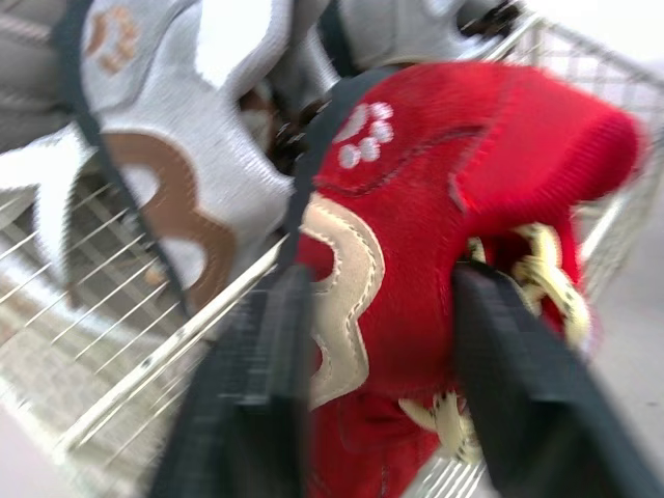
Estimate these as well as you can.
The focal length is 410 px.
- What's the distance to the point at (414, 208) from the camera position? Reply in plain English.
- Depth: 8.9 cm.
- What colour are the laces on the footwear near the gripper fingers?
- They are a pale cream or yellowish colour.
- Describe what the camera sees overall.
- Two blurry dark gripper fingers reach in from the bottom, on either side of a red shoe with a beige wavy patch and a pale paw print. Behind it, grey shoes with brown trim sit in a wire basket. The area outside the basket looks pale grey.
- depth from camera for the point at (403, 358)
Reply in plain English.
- 9.2 cm from the camera.
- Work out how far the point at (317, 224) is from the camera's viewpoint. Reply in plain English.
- Depth: 10.5 cm.
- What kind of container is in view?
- It is a pale wire basket with a mesh of thin bars.
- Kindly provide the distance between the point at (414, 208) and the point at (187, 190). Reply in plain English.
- It comes to 6.9 cm.
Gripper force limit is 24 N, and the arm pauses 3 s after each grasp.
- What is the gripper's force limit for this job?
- 24 N
